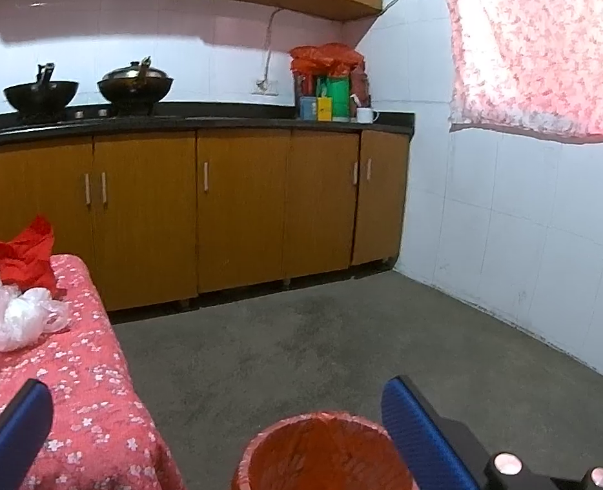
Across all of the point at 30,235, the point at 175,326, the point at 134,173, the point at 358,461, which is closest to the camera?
the point at 30,235

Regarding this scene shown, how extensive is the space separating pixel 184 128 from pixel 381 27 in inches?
56.41

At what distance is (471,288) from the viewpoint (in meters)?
1.83

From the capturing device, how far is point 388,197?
6.718ft

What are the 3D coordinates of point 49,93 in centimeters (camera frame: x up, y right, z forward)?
(59.7, -90.6, 118.6)

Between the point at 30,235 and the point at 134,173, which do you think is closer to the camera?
the point at 30,235

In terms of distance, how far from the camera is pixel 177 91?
6.055 ft

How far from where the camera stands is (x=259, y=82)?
2089mm

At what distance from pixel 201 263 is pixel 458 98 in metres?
1.43

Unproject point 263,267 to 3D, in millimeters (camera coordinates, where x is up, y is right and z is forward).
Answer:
(-98, -167, 1725)

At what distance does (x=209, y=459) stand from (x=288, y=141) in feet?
4.10

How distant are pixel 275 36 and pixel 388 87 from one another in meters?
0.70

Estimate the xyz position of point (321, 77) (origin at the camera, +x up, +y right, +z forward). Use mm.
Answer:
(945, 147, 2109)

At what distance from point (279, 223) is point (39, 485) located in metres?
1.52

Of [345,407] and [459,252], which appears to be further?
[459,252]

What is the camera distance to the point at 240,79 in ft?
6.64

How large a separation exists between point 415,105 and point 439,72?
24.2 cm

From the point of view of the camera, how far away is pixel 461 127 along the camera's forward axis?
69.50 inches

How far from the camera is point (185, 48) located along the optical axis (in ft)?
5.94

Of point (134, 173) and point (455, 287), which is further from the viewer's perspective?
point (455, 287)

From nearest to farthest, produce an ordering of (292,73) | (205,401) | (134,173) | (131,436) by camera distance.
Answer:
(131,436) < (205,401) < (134,173) < (292,73)

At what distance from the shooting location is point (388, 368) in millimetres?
1294

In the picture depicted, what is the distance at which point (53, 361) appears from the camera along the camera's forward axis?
1.148 feet
